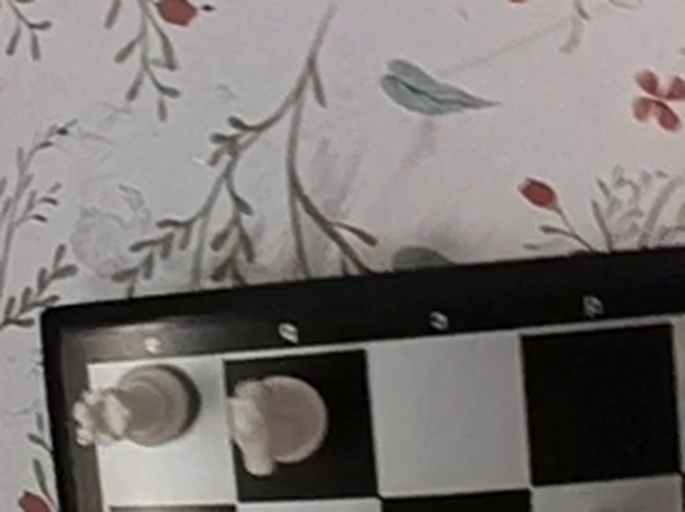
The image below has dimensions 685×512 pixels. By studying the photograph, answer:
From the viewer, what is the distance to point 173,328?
0.184 m

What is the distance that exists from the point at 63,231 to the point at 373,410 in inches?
3.67

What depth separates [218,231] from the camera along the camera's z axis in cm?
20.1

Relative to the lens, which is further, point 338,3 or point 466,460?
point 338,3

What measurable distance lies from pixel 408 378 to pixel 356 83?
70 millimetres

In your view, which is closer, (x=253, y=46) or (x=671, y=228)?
(x=671, y=228)

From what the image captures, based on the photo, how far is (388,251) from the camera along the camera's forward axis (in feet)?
0.632

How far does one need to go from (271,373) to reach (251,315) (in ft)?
0.042

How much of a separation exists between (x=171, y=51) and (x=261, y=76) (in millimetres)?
25

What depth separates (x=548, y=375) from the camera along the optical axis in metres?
0.167

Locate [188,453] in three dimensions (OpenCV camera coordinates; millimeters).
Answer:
(-34, 43, 182)

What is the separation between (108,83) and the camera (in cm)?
21.0

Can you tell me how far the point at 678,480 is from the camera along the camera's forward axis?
6.32 inches

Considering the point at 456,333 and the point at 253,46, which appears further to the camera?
the point at 253,46

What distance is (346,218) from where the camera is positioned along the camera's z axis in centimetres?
19.5

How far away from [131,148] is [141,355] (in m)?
0.054

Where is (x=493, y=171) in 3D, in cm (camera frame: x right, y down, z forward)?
(3.4, -1.9, 18.9)

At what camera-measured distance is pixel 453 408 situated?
6.73 inches

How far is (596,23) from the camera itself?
0.187 m

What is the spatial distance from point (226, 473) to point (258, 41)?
10.2cm

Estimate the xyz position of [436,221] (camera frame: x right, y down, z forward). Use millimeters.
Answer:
(21, -8, 191)
